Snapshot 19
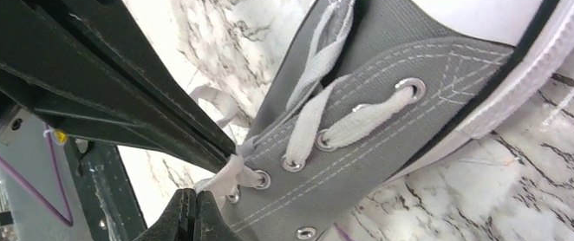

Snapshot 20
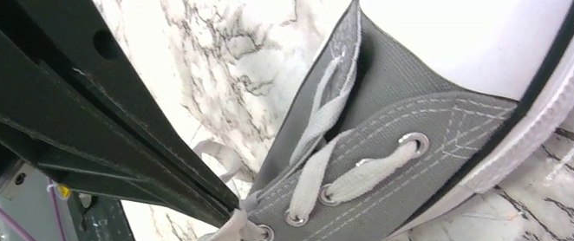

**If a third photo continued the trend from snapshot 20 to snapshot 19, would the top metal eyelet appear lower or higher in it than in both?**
higher

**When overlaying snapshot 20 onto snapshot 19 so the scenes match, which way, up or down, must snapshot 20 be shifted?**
up

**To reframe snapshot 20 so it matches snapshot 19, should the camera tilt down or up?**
down

